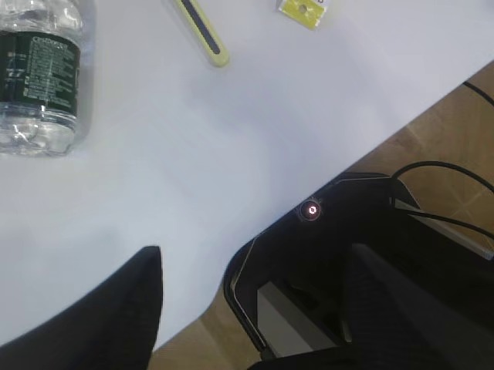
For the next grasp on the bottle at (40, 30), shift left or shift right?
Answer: left
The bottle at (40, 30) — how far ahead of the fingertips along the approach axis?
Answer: about 18.5 cm
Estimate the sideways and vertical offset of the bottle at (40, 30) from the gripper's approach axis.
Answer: left 14.9 cm; up 6.9 cm
